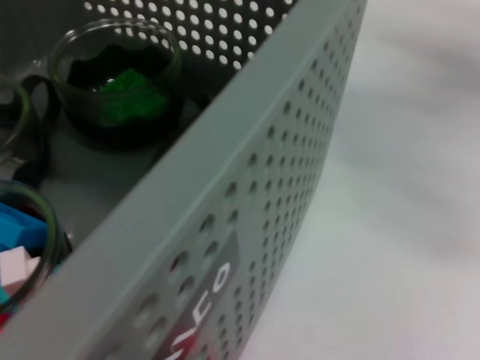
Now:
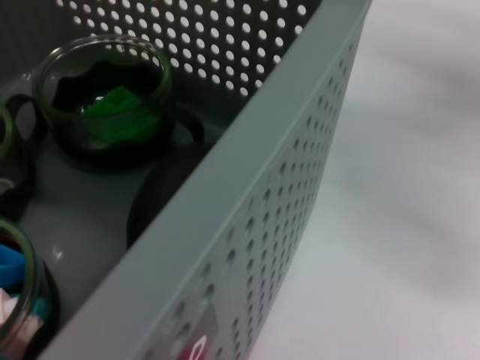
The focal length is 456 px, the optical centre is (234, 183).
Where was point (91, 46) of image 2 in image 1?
[102, 30]
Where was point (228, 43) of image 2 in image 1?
[236, 22]
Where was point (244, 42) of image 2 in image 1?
[251, 20]
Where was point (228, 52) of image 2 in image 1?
[235, 32]
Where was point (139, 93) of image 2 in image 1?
[148, 76]
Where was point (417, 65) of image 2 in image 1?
[419, 49]
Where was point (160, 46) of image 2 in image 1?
[169, 29]
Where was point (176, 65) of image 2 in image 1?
[184, 48]
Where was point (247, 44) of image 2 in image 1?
[255, 23]
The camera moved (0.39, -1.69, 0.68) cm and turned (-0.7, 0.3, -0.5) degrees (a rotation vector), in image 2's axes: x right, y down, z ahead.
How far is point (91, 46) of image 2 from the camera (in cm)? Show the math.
In image 1: (102, 30)
Lens distortion: small
With the camera's turn undone = (102, 30) rotated by (0.7, -0.3, 0.5) degrees = (100, 22)
Disparity in y = 22 - 46 = -24 px
Pixels from centre = 22 - 183 = -161 px
Depth = (focal length * move down - pixels from centre * move ahead) / disparity = (456 * (-1.69) - (-161) * 0.68) / (-24) = (-770.64 - (-109.48)) / (-24) = -661.16 / (-24) = 27.5 cm
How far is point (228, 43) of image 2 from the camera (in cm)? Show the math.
In image 1: (236, 22)
Lens distortion: small
With the camera's turn undone = (236, 22) rotated by (0.7, -0.3, 0.5) degrees = (235, 16)
Disparity in y = 16 - 43 = -27 px
Pixels from centre = 16 - 183 = -167 px
Depth = (focal length * move down - pixels from centre * move ahead) / disparity = (456 * (-1.69) - (-167) * 0.68) / (-27) = (-770.64 - (-113.56)) / (-27) = -657.08 / (-27) = 24.3 cm
